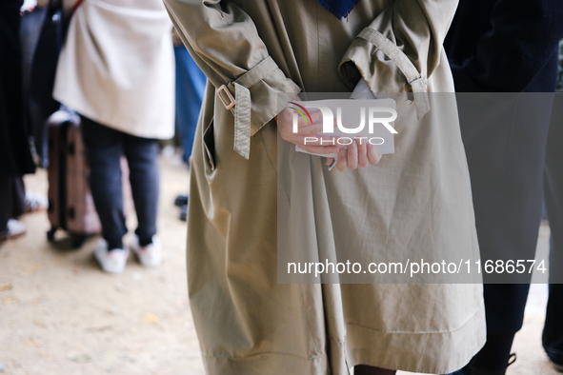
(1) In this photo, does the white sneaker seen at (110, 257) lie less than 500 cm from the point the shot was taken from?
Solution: yep
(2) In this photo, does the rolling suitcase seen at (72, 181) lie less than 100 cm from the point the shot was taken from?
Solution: nope
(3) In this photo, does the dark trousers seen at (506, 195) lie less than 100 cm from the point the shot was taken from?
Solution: nope
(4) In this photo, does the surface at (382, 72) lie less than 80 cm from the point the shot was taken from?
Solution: nope
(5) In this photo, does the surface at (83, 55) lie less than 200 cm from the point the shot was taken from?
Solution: nope
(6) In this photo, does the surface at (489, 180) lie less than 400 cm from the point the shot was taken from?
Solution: yep
